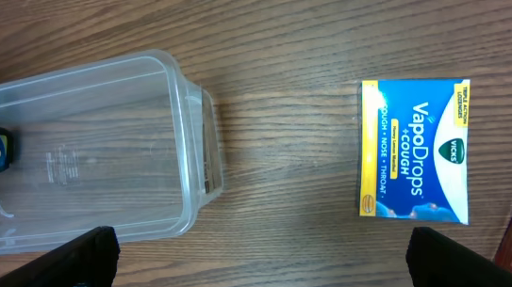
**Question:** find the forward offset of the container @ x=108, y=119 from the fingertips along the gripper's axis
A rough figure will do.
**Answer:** roughly 0.24 m

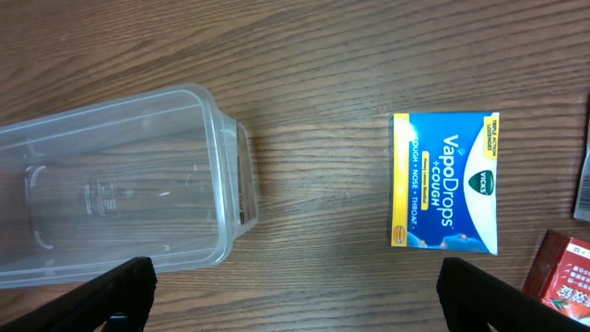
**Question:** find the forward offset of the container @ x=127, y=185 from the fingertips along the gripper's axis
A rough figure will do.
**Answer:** roughly 0.23 m

